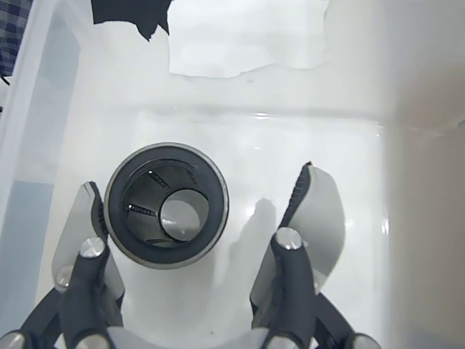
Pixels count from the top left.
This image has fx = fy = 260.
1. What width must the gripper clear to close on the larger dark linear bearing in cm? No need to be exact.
5 cm
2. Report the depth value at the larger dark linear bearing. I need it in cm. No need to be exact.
13 cm
